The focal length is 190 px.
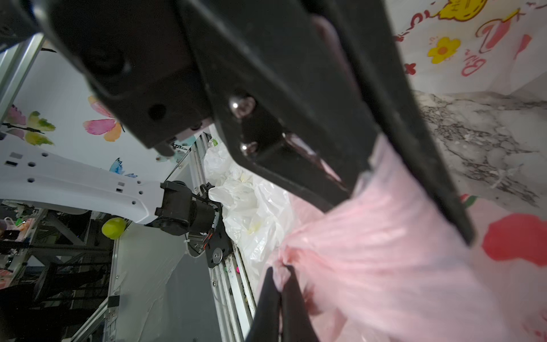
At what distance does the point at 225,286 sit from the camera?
1.278 feet

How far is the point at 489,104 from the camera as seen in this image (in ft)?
0.805

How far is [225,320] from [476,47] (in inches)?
21.11

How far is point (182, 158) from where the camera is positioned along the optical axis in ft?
2.232

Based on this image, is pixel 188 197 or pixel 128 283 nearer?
pixel 188 197

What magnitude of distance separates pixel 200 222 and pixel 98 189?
19.3 cm

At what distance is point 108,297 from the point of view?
23.71 inches

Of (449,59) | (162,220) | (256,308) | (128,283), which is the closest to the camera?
(256,308)

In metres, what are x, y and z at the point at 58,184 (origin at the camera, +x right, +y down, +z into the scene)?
(-0.277, 0.017, 0.245)

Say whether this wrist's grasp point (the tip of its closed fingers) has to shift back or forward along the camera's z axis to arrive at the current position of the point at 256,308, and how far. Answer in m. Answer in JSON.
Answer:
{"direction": "back", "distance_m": 0.026}

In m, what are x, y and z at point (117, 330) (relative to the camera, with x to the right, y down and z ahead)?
(-0.464, 0.440, 0.561)

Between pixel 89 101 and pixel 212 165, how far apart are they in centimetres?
36.7

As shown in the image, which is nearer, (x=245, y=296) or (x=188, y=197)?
(x=245, y=296)

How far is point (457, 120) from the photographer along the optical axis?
25.9cm

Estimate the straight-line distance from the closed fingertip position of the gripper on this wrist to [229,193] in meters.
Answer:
0.321

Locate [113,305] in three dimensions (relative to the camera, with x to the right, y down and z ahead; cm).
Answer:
(-50.6, 39.5, 59.8)

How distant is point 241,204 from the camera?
0.359 meters

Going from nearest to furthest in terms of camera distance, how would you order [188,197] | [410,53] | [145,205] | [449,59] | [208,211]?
[449,59] → [410,53] → [145,205] → [188,197] → [208,211]

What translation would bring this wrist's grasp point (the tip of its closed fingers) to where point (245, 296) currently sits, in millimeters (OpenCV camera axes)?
(-57, 173, 268)

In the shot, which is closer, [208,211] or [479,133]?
[479,133]

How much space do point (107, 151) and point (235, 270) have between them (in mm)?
503

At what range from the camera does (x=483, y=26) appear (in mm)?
220

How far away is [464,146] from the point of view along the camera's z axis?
0.806ft

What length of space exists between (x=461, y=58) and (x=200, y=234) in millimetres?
534

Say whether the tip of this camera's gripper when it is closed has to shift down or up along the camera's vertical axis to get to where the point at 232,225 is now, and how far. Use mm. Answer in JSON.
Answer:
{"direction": "down", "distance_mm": 39}

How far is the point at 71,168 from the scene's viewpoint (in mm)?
259
